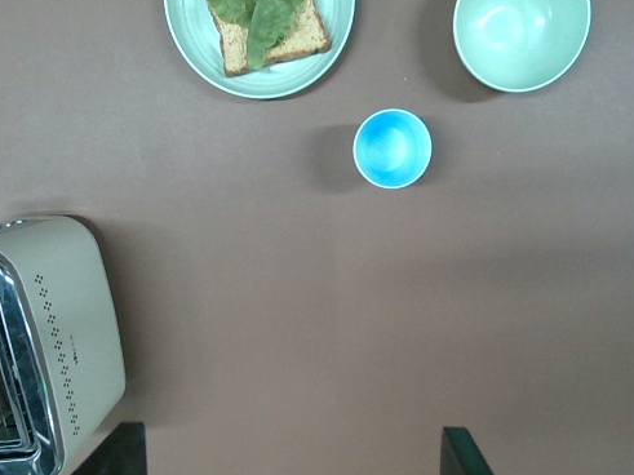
Q: What distance separates the plate at pixel (186, 22) from the camera (cm)?
A: 54.3 cm.
Q: The pale green bowl at pixel (522, 20) is how far from the camera (cm)?
A: It's 53.3 cm away.
Q: Is the toaster at pixel (70, 337) nearer to the camera than the spot at pixel (1, 190), or the other way round?
A: Should be the toaster at pixel (70, 337).
Q: Can you measure the pale green bowl at pixel (522, 20) to the toaster at pixel (70, 337) (cm)?
A: It's about 56.8 cm.
Q: depth of the spot at pixel (97, 171)
Answer in cm.
A: The camera is 58.8 cm from the spot at pixel (97, 171).
